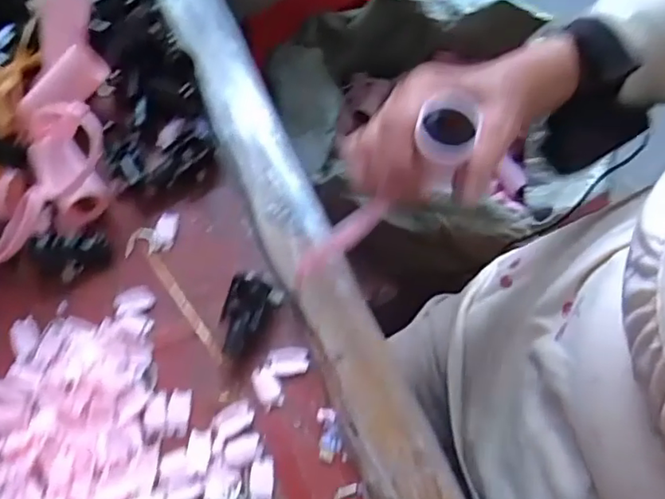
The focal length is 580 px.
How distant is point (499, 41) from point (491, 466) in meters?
0.57

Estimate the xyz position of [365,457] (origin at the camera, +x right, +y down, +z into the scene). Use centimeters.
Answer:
(1.9, 12.0, 33.3)

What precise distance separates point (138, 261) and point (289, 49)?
0.42 m

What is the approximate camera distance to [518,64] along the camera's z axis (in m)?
0.34

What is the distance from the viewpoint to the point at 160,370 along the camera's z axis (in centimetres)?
37.2

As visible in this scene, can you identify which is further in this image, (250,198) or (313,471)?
(250,198)

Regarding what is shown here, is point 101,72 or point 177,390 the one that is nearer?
point 177,390

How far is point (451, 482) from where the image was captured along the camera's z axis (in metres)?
0.32

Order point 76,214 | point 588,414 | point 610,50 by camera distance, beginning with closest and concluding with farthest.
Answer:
point 588,414 < point 610,50 < point 76,214

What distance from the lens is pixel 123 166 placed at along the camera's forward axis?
405 mm

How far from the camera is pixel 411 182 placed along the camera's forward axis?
0.962 feet

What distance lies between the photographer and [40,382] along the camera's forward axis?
0.36 meters

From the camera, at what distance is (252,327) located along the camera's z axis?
36.1 cm

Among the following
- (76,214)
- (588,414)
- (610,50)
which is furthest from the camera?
(76,214)

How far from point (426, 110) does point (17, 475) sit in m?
0.31

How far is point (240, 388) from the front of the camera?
35.6cm

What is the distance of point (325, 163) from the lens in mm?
666

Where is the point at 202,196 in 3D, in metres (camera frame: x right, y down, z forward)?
(-0.094, -0.038, 0.412)

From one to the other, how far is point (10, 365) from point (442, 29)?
24.51 inches

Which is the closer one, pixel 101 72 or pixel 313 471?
pixel 313 471

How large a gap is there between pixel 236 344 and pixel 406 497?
0.437 ft

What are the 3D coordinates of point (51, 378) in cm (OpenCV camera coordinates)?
(-17.8, 8.2, 35.7)

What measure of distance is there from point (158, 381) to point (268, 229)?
0.12 metres
